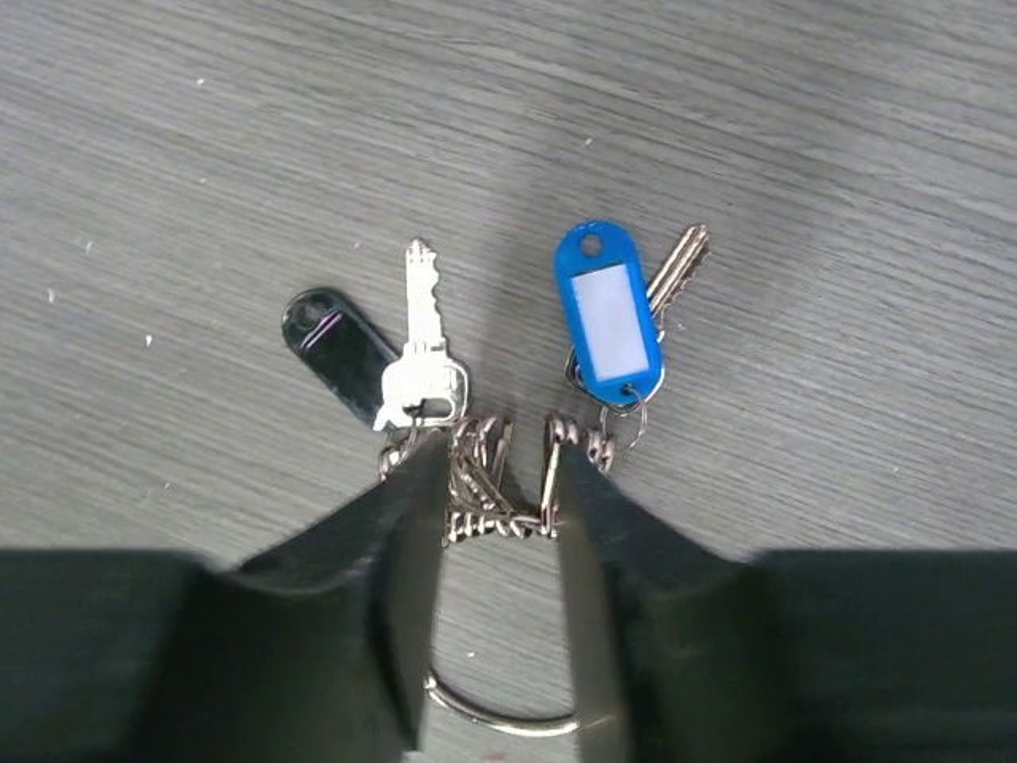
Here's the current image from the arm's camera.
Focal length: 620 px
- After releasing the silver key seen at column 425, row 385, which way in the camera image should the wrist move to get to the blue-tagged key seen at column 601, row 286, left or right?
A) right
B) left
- A
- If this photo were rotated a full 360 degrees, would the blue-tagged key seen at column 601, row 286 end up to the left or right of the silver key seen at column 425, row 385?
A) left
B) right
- B
